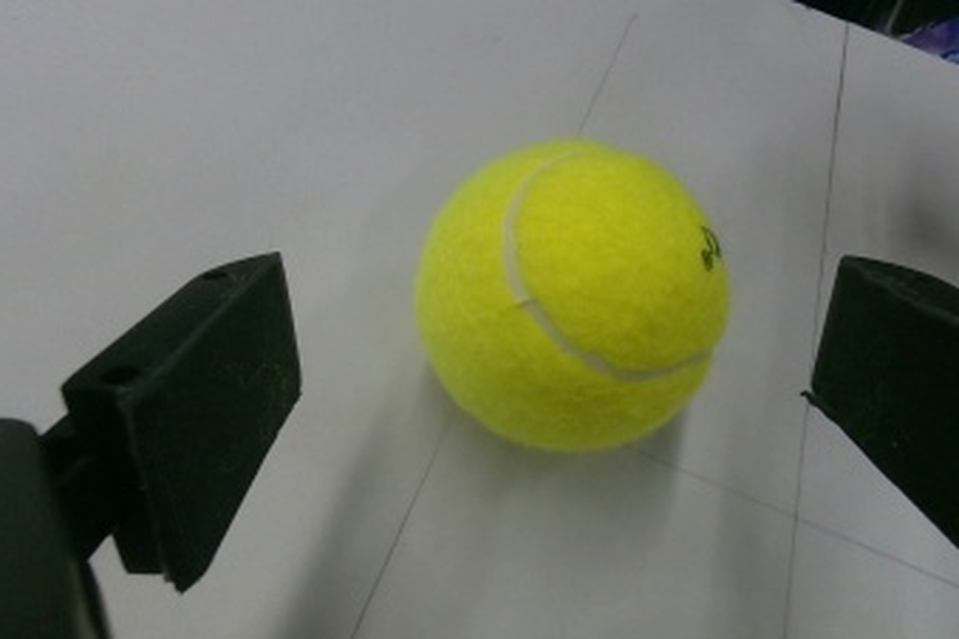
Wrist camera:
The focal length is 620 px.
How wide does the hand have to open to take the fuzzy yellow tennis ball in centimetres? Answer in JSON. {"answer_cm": 6.0}
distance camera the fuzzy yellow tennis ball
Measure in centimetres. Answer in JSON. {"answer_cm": 10.6}
